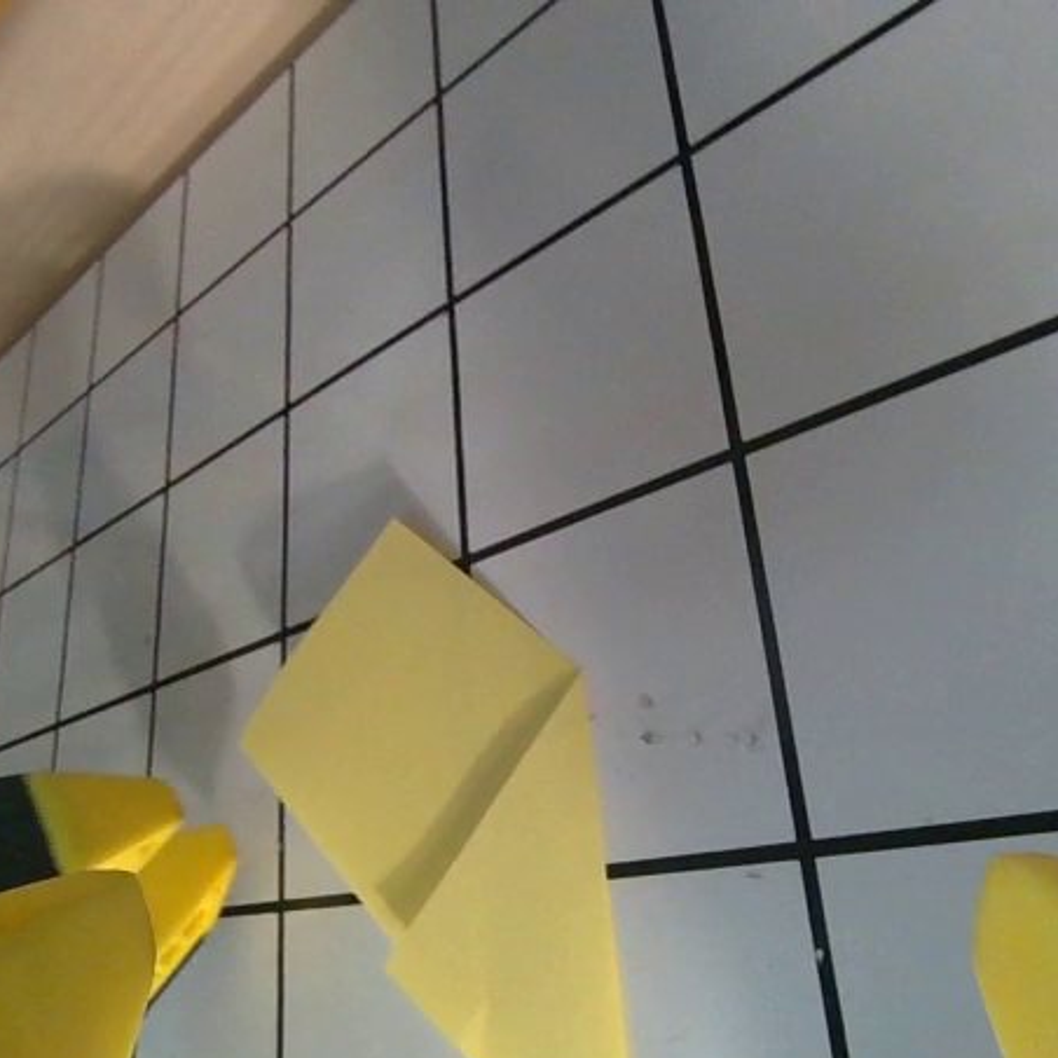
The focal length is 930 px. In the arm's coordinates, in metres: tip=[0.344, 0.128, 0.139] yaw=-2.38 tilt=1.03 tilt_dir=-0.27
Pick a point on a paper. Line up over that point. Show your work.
Paper: at (455, 855)
Going straight down, the gripper lands at: (970, 908)
Offset right in the image ≈ -0.145 m
Offset up in the image ≈ 0.018 m
Image right, in the arm's axes = (cos(yaw), sin(yaw)) = (cos(-2.38), sin(-2.38)) = (-0.724, -0.690)
Image up, in the arm's axes = (-sin(yaw), cos(yaw)) = (0.690, -0.724)
Move = offset right * image right + offset up * image up = -0.145 * (-0.724, -0.690) + 0.018 * (0.690, -0.724) = (0.117, 0.087) m
Goal = tip + move = (0.344, 0.128) + (0.117, 0.087) = (0.461, 0.215) m
Length of the move = sqrt(0.117^2 + 0.087^2) = 0.146 m
Lined up to begin with (within 0.02 m)? 0.146 >= 0.02, so no
